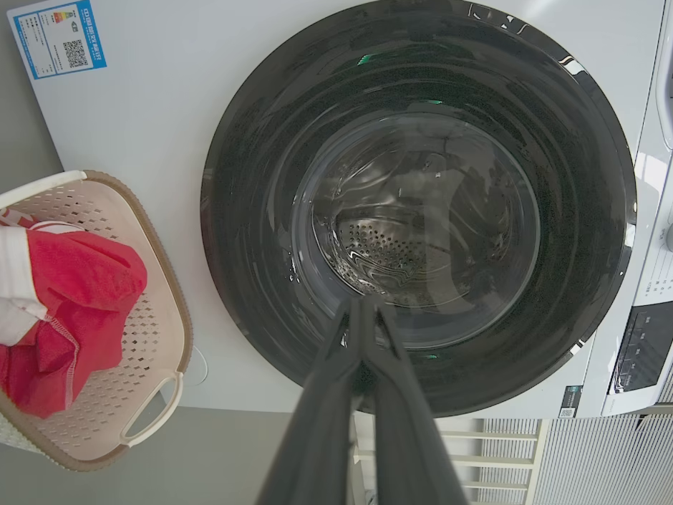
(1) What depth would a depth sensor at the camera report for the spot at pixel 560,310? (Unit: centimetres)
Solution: 36.3
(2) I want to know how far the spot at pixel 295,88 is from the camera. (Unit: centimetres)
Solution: 32.5
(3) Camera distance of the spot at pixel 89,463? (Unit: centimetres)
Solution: 34.3
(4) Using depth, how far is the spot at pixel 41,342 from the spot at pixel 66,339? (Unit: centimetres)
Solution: 2.0
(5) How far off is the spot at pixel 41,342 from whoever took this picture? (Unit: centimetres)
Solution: 34.3
